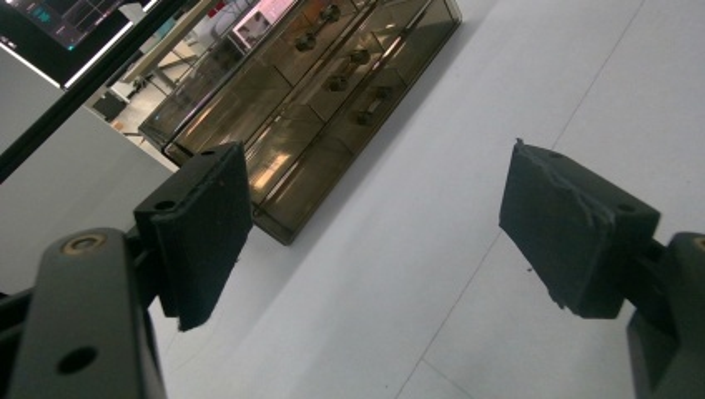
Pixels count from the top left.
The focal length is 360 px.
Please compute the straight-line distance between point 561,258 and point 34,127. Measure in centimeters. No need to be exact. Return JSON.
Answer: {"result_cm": 104}
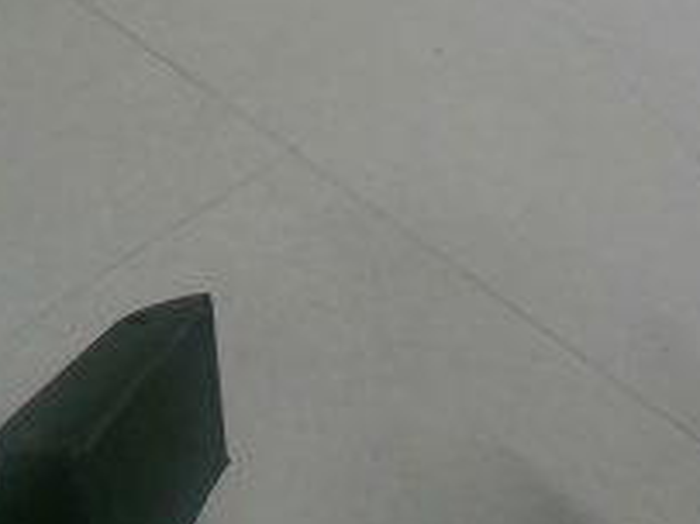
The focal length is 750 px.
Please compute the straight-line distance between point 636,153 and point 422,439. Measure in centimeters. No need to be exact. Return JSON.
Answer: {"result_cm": 10}
